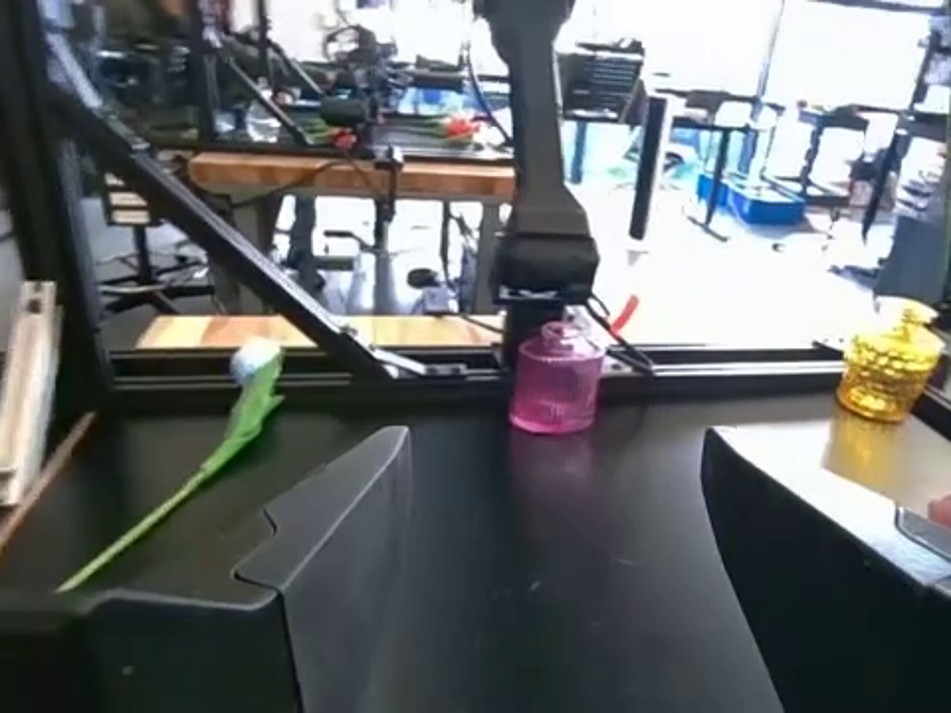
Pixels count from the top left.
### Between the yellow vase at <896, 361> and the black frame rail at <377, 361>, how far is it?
Approximately 437 mm.

